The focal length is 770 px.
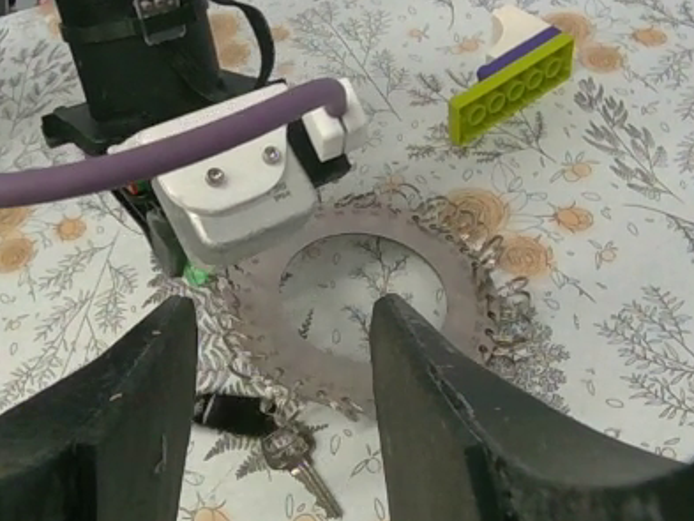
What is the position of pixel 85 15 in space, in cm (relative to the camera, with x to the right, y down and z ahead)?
(-9.6, -9.0, 26.9)

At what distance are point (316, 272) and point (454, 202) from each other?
92mm

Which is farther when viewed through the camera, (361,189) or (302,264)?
(361,189)

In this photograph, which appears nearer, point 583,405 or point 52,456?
point 52,456

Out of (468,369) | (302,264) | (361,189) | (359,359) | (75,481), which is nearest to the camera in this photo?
(75,481)

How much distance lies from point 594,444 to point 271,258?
0.366m

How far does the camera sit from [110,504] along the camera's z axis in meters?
0.078

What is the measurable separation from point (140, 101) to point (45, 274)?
0.690 feet

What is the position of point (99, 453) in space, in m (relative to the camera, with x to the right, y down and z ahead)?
(-0.025, 0.019, 0.075)

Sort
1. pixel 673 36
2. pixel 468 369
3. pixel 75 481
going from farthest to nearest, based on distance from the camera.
pixel 673 36, pixel 468 369, pixel 75 481

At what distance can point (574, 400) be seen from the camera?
14.57 inches

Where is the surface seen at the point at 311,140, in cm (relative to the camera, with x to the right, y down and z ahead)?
(-1.2, -3.8, 23.8)

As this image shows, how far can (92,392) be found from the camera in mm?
93

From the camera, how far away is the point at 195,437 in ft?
1.244

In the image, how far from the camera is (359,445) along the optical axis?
14.45 inches

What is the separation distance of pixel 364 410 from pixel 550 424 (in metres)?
0.295

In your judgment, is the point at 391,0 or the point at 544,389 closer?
the point at 544,389

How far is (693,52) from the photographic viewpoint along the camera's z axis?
20.02 inches

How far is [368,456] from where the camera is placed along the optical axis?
0.363 metres

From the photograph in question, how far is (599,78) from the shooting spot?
0.503 m

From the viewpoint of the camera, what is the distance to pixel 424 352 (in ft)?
0.366

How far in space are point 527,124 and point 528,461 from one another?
43.6 cm

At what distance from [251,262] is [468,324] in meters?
0.127
